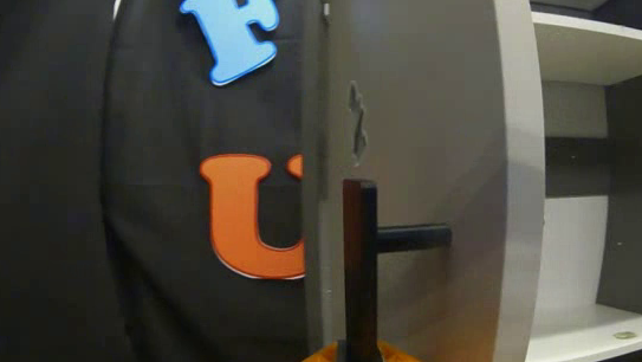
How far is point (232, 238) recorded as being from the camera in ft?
2.43

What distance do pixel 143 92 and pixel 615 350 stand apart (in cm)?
94.4

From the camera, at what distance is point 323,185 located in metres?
0.26

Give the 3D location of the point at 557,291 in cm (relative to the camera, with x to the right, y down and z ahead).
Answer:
(38.3, 21.1, 50.3)

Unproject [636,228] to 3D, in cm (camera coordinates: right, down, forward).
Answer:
(46.7, 8.4, 40.9)

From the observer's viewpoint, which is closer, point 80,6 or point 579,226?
point 579,226

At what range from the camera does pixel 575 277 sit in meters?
0.50

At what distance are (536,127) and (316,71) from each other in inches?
7.74

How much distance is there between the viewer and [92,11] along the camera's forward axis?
641mm

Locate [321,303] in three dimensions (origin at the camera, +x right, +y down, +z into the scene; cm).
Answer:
(-0.2, 9.8, 25.2)

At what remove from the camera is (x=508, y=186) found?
0.10 m

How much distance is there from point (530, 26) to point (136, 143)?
80.4 centimetres

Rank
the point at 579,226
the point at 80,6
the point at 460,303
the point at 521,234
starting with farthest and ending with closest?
the point at 80,6 → the point at 579,226 → the point at 460,303 → the point at 521,234

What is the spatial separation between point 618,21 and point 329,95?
51.5 centimetres

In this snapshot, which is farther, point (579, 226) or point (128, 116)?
point (128, 116)

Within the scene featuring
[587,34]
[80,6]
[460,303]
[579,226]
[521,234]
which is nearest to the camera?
[521,234]

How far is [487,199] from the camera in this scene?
110 millimetres

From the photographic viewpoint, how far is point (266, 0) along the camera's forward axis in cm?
73.0

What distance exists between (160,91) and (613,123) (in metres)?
0.88

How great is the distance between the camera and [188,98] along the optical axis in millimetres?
749

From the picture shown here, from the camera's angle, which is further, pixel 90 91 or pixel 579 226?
pixel 90 91

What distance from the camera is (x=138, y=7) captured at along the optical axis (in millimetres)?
742

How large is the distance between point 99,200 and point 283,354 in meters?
0.55
